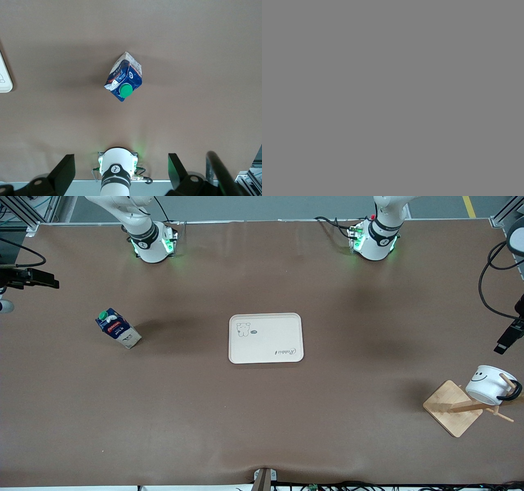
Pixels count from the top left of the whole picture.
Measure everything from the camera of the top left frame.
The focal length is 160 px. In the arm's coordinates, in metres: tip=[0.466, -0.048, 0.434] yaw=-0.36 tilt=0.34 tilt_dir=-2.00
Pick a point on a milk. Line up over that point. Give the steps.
Milk: at (125, 77)
Where the gripper would land: (128, 79)
Error right in the image: about -0.007 m
Error up in the image: about 0.006 m
Image right, in the arm's axes = (cos(yaw), sin(yaw)) = (cos(-0.36), sin(-0.36)) = (0.936, -0.352)
Image up, in the arm's axes = (-sin(yaw), cos(yaw)) = (0.352, 0.936)
Move = error right * image right + error up * image up = -0.007 * (0.936, -0.352) + 0.006 * (0.352, 0.936) = (-0.004, 0.008) m
New position = tip + move = (0.466, -0.048) + (-0.004, 0.008) = (0.462, -0.040) m
Distance to move = sqrt((-0.004)^2 + 0.008^2) = 0.009 m
Lined up before moving (within 0.02 m)? 0.009 < 0.02, so yes
